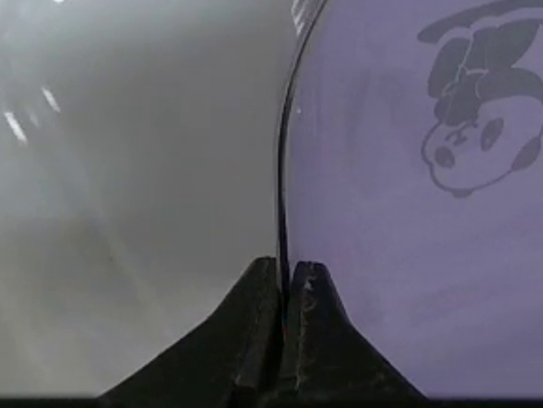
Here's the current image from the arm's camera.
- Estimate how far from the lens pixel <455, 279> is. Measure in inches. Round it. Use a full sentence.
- The distance between the lens and pixel <455, 279> is 7 inches.
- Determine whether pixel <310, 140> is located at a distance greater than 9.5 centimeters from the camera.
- yes
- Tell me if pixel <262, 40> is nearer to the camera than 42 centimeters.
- yes
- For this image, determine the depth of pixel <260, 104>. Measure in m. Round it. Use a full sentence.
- In camera coordinates, pixel <260, 104> has a depth of 0.23 meters.
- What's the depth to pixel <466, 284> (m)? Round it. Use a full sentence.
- Looking through the camera, pixel <466, 284> is about 0.18 meters away.
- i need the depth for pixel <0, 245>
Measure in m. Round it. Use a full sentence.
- In camera coordinates, pixel <0, 245> has a depth of 0.22 meters.
